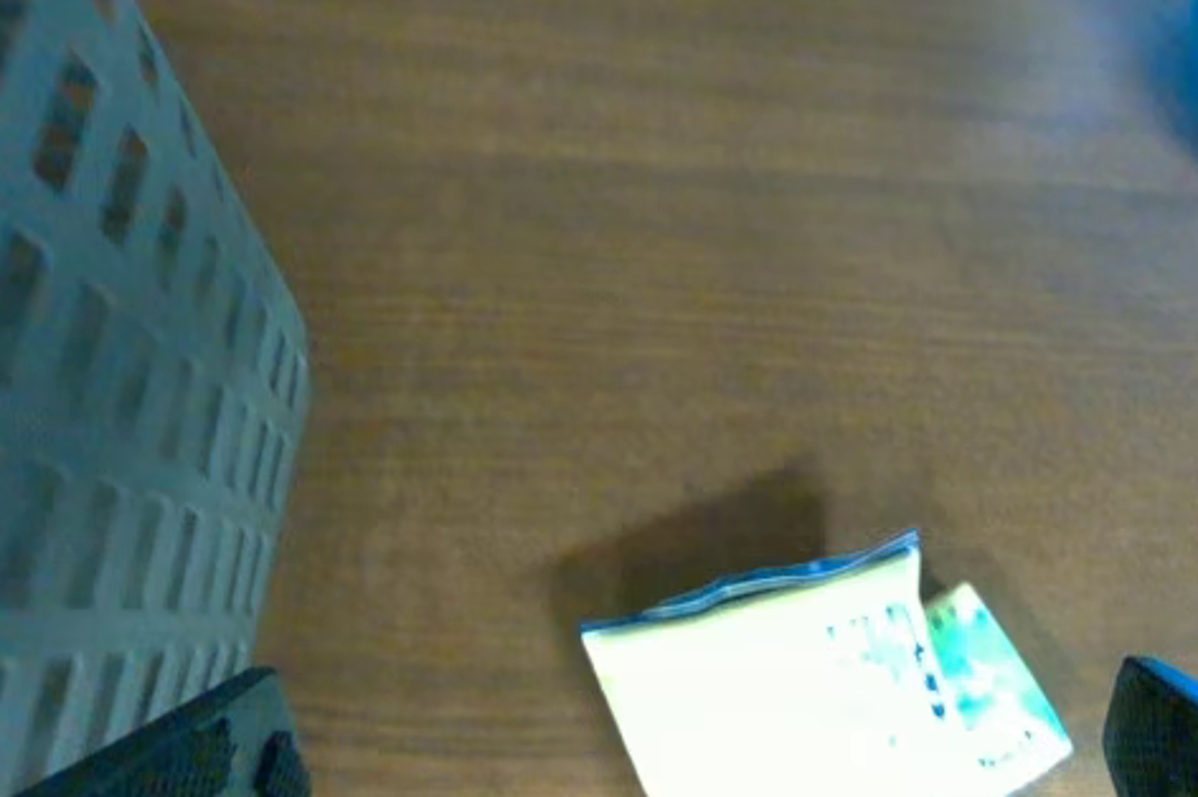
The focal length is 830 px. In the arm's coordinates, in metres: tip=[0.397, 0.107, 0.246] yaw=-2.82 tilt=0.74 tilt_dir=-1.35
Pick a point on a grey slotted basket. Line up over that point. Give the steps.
Grey slotted basket: pixel (102, 341)
Spot straight below the gripper: (645, 674)
Error right in the picture ~ -0.131 m
Error up in the picture ~ 0.074 m
Picture right, in the arm's axes = (cos(yaw), sin(yaw)) = (cos(-2.82), sin(-2.82)) = (-0.949, -0.316)
Picture up, in the arm's axes = (-sin(yaw), cos(yaw)) = (0.316, -0.949)
Move = error right * picture right + error up * picture up = -0.131 * (-0.949, -0.316) + 0.074 * (0.316, -0.949) = (0.148, -0.029) m
Goal = tip + move = (0.397, 0.107) + (0.148, -0.029) = (0.545, 0.078) m
Distance to move = sqrt(0.148**2 + (-0.029)**2) = 0.151 m
Lined up already (within 0.02 m)? 0.151 >= 0.02, so no
